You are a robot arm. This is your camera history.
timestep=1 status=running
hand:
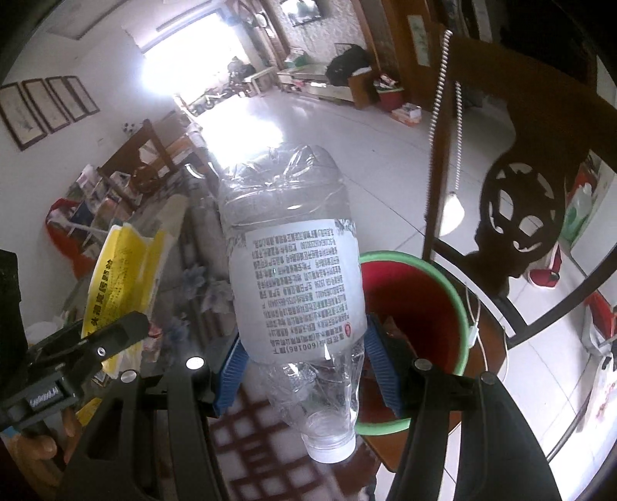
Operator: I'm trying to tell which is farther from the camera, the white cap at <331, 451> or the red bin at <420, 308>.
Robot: the red bin
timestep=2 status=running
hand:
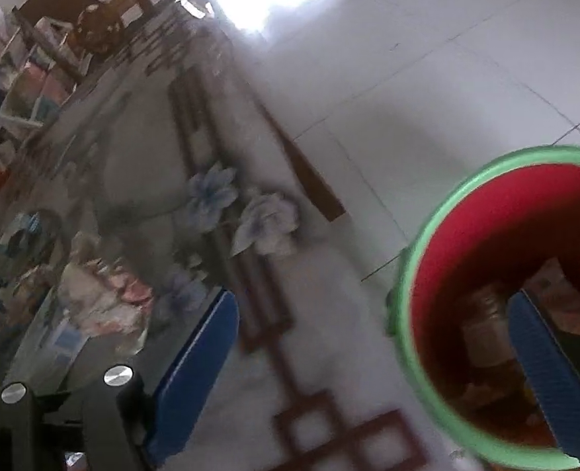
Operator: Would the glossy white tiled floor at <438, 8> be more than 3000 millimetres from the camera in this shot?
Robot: no
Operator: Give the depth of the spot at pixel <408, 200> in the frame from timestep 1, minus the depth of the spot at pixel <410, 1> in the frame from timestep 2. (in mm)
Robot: -249 millimetres
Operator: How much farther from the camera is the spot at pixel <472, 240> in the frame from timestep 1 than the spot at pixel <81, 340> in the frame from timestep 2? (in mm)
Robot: 622 millimetres
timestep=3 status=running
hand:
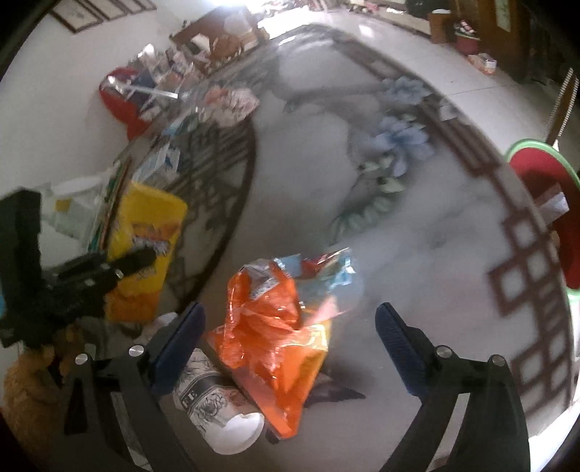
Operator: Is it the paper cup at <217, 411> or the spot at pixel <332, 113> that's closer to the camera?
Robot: the paper cup at <217, 411>
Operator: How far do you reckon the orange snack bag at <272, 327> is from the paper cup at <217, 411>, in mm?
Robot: 85 millimetres
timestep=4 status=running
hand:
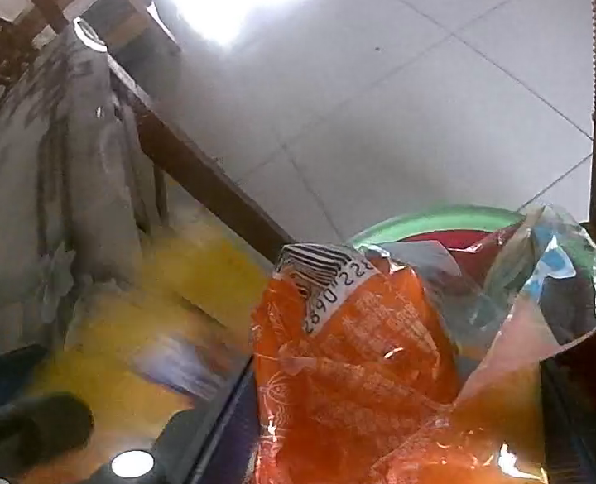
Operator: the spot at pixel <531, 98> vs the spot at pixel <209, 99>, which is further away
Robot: the spot at pixel <209, 99>
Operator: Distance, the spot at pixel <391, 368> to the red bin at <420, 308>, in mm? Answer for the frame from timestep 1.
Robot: 331 millimetres
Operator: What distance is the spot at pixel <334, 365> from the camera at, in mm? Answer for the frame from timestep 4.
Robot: 101 millimetres
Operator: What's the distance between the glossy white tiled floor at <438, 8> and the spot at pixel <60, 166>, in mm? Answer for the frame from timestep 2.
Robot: 1483 millimetres
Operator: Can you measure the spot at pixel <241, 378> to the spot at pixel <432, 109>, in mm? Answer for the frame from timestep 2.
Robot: 1146 millimetres
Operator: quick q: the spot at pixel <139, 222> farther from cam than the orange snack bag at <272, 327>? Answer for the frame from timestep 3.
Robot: yes
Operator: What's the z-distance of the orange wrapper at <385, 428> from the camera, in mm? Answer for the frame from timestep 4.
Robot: 96 millimetres
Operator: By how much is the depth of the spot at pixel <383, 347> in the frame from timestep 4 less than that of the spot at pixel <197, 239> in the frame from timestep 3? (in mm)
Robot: 140 millimetres
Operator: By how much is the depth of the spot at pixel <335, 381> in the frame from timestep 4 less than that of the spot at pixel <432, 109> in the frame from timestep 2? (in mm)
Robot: 1072 millimetres
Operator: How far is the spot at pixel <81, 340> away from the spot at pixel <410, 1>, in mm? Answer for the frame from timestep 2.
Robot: 1708 millimetres
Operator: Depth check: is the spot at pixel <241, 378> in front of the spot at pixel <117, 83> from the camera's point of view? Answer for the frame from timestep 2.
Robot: yes
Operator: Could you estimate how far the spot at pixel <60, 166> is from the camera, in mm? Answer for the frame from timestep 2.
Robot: 539 millimetres
